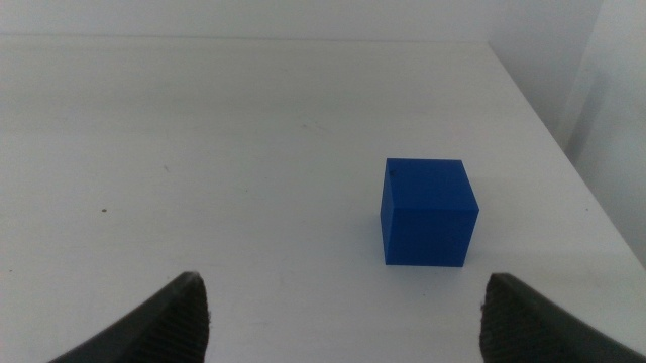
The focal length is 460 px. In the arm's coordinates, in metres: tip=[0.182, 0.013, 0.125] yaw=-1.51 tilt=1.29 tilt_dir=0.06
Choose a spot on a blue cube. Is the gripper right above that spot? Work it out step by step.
Blue cube: at (428, 212)
Spot straight below the gripper: below the image
Offset right in the image ~ 0.057 m
Offset up in the image ~ 0.132 m
Image right, in the arm's axes = (cos(yaw), sin(yaw)) = (cos(-1.51), sin(-1.51)) = (0.061, -0.998)
Image up, in the arm's axes = (-sin(yaw), cos(yaw)) = (0.998, 0.061)
Move = offset right * image right + offset up * image up = 0.057 * (0.061, -0.998) + 0.132 * (0.998, 0.061) = (0.135, -0.049) m
Target = tip + move = (0.182, 0.013) + (0.135, -0.049) = (0.317, -0.036) m
Distance to move = sqrt(0.135**2 + (-0.049)**2) = 0.144 m
Lined up (within 0.02 m)? 0.144 >= 0.02, so no
